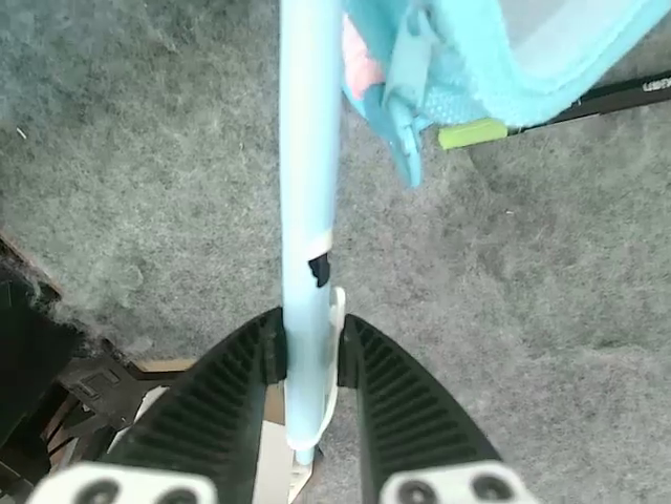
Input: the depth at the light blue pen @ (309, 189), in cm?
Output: Looks like 10.3 cm.
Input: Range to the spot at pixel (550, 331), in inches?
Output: Roughly 9.3 in from the viewpoint.
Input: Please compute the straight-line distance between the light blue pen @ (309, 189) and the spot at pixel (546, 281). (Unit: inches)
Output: roughly 6.4 in
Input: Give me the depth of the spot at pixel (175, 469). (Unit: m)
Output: Looks like 0.079 m.
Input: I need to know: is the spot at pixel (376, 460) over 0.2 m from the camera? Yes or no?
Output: No
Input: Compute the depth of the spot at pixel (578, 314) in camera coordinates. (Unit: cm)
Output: I'd estimate 23.2 cm.
